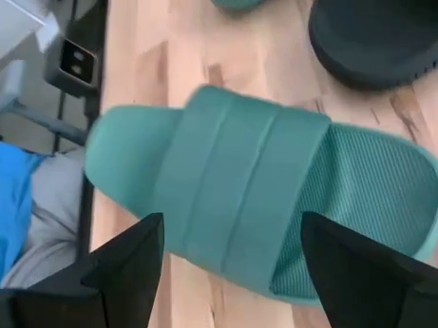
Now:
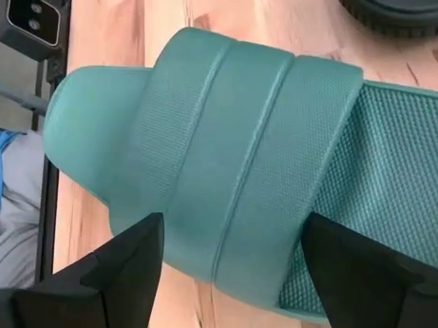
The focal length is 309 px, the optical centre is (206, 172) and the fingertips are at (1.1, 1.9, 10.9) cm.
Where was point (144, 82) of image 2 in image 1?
[170, 120]
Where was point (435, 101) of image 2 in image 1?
[380, 139]
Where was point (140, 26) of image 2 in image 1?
[163, 71]
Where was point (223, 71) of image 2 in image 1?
[230, 118]
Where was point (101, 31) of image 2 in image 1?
[130, 74]
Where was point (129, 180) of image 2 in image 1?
[161, 196]
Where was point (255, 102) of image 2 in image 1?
[252, 141]
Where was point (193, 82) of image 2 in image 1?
[209, 125]
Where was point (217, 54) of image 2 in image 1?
[226, 106]
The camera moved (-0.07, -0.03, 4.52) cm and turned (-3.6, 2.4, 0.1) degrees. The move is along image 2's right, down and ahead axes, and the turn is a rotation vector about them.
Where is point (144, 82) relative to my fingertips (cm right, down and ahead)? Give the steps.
In image 1: (170, 120)
Lens distortion: small
Corrected for the turn = (170, 120) rotated by (3.6, -2.4, -0.1) degrees = (156, 100)
Parallax in y = 100 − 82 = 18 px
Pixels from centre = 100 − 172 = -72 px
Depth = (focal length × move down − pixels from centre × move ahead) / parallax = (309 × (-0.03) − (-72) × 4.52) / 18 = (-9.27 − (-325.44)) / 18 = 316.17 / 18 = 17.6 cm
Right of the camera = (x − centre x) × depth / focal length = (144 − 206) × 17.6 / 309 = -3.5 cm
Down from the camera = (y − centre y) × depth / focal length = (82 − 172) × 17.6 / 309 = -5.1 cm
Offset = (right, down, depth) − fingertips = (-3.5, -5.1, 17.6) − (1.1, 1.9, 10.9) = (-4.6, -7.0, 6.7) cm
Between the fingers? no
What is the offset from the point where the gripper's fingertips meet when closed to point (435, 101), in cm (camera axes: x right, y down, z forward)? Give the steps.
In image 1: (380, 139)
Lens distortion: small
Corrected for the turn = (380, 139) rotated by (3.6, -2.4, -0.1) degrees = (365, 120)
Parallax in x = 365 − 435 = -70 px
Pixels from centre = 365 − 206 = 159 px
Depth = (focal length × move right − pixels from centre × move ahead) / parallax = (309 × (-0.07) − 159 × 4.52) / (-70) = (-21.63 − 718.68) / (-70) = -740.31 / (-70) = 10.6 cm
Right of the camera ≈ 8.0 cm
Down from the camera ≈ -2.5 cm
Offset = (right, down, depth) − fingertips = (8.0, -2.5, 10.6) − (1.1, 1.9, 10.9) = (6.9, -4.4, -0.3) cm
Between the fingers? no
